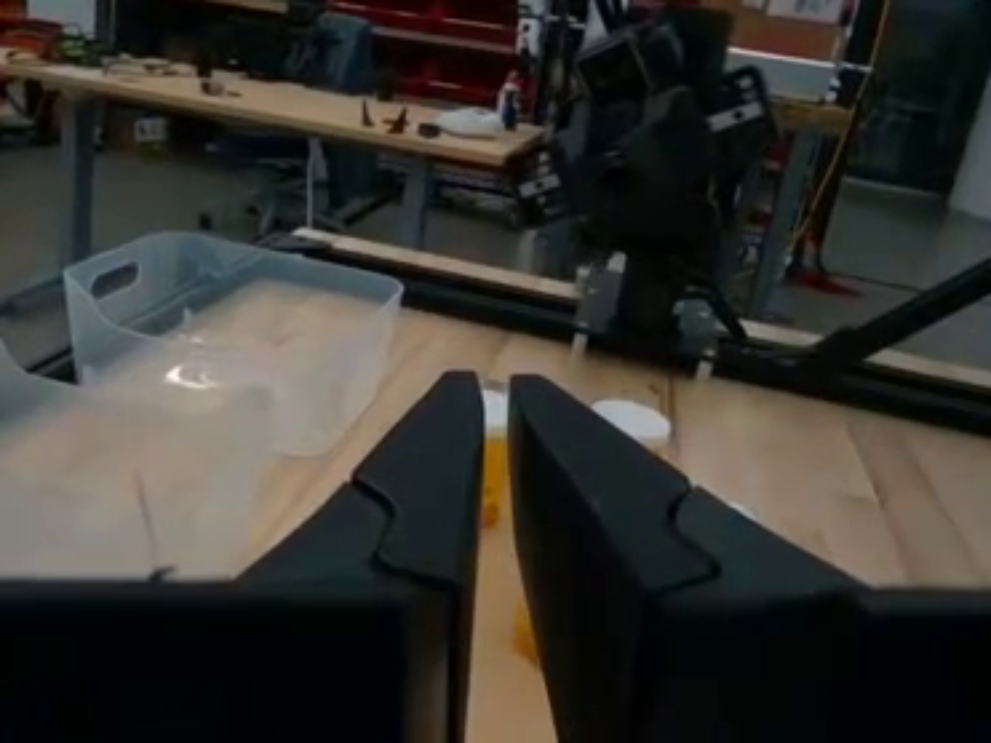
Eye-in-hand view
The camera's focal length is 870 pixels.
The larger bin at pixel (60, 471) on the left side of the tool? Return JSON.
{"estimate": true}

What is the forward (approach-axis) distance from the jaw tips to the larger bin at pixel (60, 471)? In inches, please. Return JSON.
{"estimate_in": 12.1}

